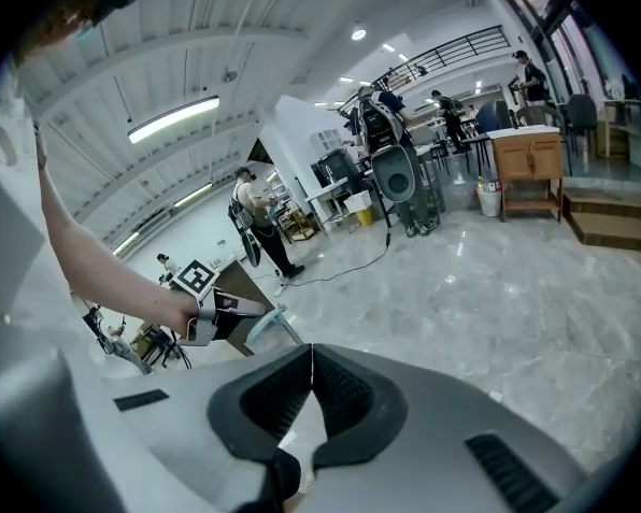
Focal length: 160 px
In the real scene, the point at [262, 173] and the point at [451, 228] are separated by 5.40 m, point to point.
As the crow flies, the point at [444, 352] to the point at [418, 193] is 1.30 m.
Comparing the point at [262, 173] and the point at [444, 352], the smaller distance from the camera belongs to the point at [444, 352].
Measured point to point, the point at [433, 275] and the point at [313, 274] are 1.29 m apart.
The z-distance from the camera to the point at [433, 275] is 1.04 m.
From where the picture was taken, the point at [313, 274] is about 1.95 m away.
